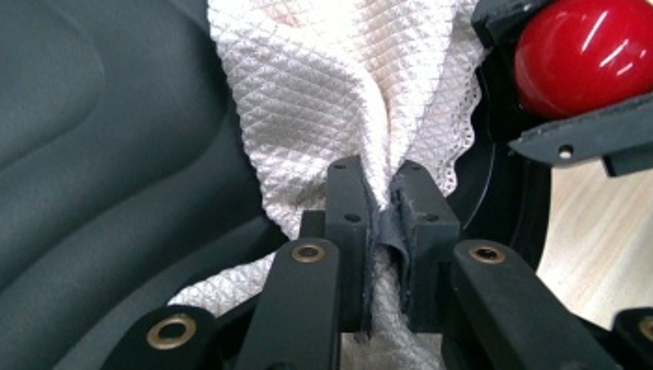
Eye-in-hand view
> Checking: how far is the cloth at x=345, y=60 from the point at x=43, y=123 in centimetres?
7.7
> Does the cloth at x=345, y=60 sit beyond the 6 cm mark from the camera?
Yes
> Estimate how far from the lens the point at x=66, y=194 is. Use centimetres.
10.7
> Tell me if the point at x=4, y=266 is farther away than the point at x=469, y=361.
Yes
